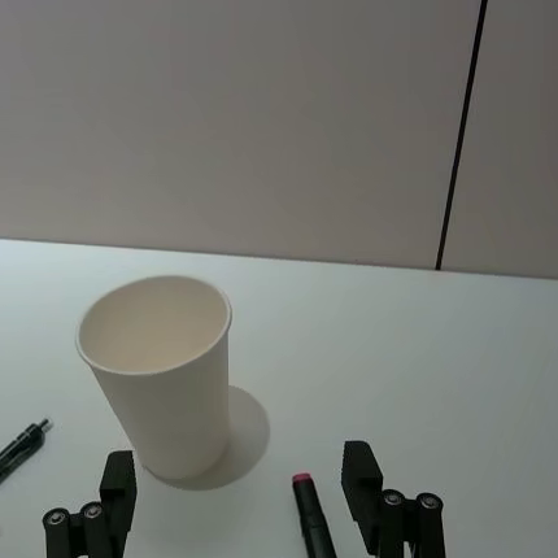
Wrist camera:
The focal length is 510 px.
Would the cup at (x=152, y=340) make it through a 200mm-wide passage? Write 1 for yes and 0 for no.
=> 1
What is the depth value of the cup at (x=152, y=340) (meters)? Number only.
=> 0.340
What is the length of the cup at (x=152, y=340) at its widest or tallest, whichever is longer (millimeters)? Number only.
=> 124
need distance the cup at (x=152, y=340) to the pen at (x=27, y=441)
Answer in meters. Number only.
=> 0.121
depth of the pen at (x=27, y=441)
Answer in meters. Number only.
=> 0.364
